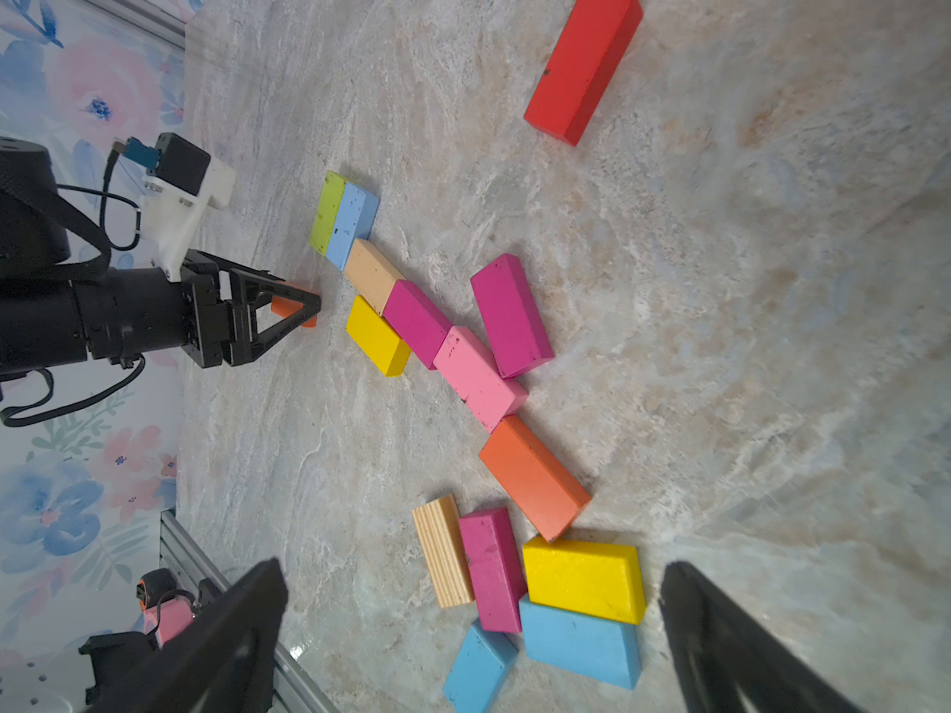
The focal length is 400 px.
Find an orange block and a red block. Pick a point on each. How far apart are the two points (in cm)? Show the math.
Orange block: at (523, 464), depth ~ 21.8 cm
Red block: at (610, 35), depth ~ 18.7 cm
Difference across the image ~ 19.9 cm
Depth difference = 21.8 - 18.7 = 3.1 cm
Total distance = sqrt(difference across the image**2 + depth difference**2) = sqrt(19.9**2 + 3.1**2) = 20.1 cm
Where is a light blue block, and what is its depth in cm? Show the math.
Pixel: (586, 644)
Edges: (522, 623), (639, 659)
Size in the image = sqrt((639 - 522)**2 + (659 - 623)**2) = 122 px
Physical size ~ 6.0 cm
Distance = focal length * physical size / size in the image = 400 * 6.0 / 122 = 19.7 cm
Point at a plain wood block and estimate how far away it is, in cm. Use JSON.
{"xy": [435, 518], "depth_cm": 26.1}
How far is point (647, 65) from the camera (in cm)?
19.1
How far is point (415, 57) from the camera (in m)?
0.29
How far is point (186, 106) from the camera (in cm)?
58.4
